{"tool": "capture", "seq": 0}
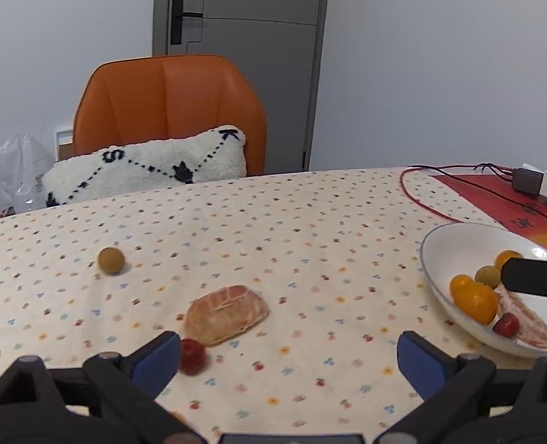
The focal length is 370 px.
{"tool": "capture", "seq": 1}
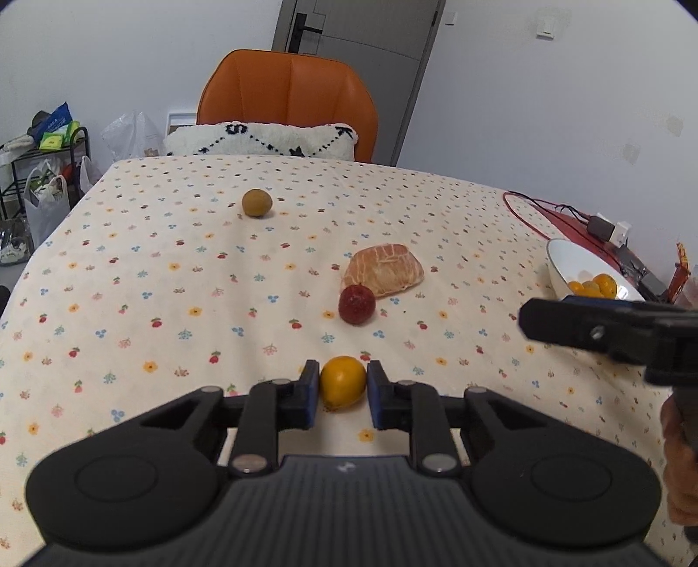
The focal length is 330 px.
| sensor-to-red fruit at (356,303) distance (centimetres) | 20.3 |
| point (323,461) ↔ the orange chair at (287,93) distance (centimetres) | 90.2 |
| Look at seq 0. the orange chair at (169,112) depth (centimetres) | 88.3 |
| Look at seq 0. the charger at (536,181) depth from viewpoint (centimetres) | 57.9 |
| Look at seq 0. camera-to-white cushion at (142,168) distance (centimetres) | 74.5 |
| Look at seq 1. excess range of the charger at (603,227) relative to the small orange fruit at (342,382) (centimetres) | 41.0 |
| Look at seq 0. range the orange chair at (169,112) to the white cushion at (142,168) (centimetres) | 21.7 |
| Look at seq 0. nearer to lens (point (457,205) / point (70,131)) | point (457,205) |
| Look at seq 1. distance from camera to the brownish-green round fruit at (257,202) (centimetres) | 27.5 |
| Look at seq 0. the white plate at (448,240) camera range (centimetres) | 36.4 |
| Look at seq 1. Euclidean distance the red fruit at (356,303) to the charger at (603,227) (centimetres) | 69.2 |
